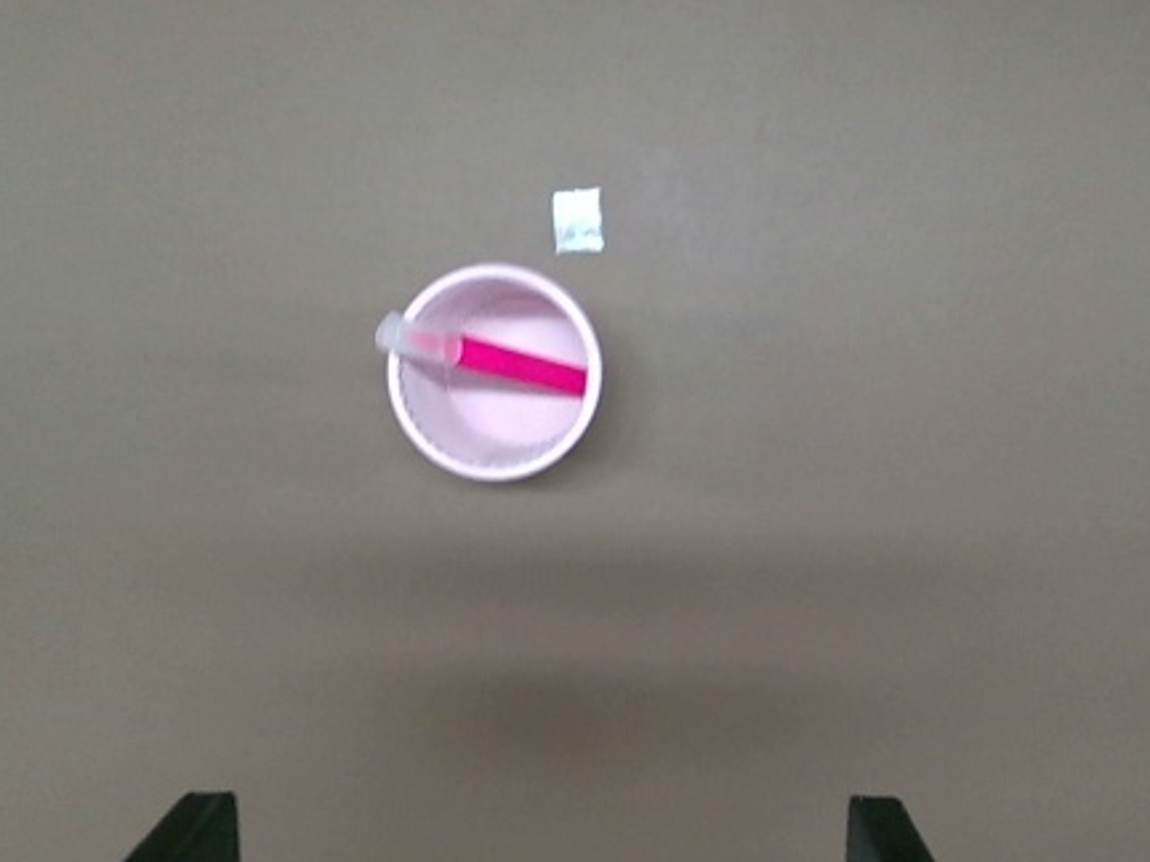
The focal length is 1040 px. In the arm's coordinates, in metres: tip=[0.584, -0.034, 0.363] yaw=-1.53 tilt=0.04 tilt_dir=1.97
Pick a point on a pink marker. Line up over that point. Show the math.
Pink marker: pixel (400, 339)
Going straight down, the gripper lands at: (617, 478)
Error right in the image ≈ -0.085 m
Error up in the image ≈ 0.075 m
Image right, in the arm's axes = (cos(yaw), sin(yaw)) = (cos(-1.53), sin(-1.53)) = (0.041, -0.999)
Image up, in the arm's axes = (-sin(yaw), cos(yaw)) = (0.999, 0.041)
Move = error right * image right + error up * image up = -0.085 * (0.041, -0.999) + 0.075 * (0.999, 0.041) = (0.071, 0.088) m
New position = tip + move = (0.584, -0.034) + (0.071, 0.088) = (0.655, 0.054) m
Length of the move = sqrt(0.071^2 + 0.088^2) = 0.113 m
Lined up before moving (within 0.02 m)? 0.113 >= 0.02, so no
